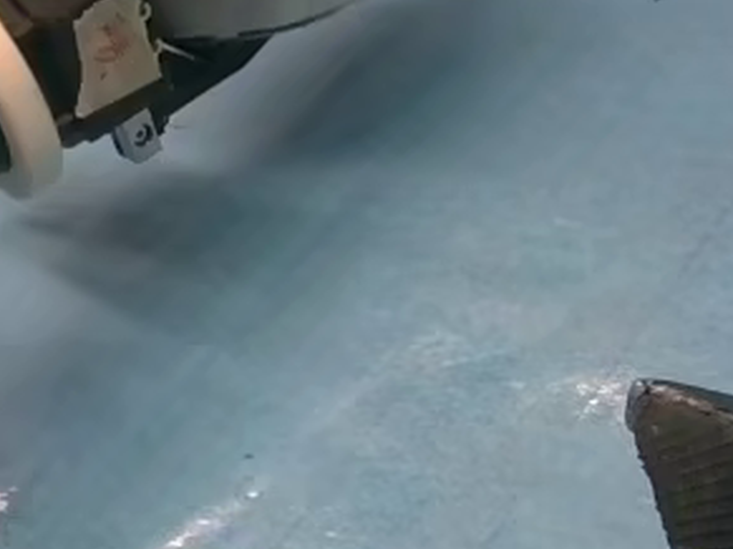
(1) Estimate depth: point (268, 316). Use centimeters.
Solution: Roughly 26.6 cm.
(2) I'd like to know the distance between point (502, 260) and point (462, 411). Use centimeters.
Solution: It's about 4.5 cm.
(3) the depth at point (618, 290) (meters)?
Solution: Depth: 0.226 m.
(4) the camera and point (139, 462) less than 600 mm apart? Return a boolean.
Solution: true
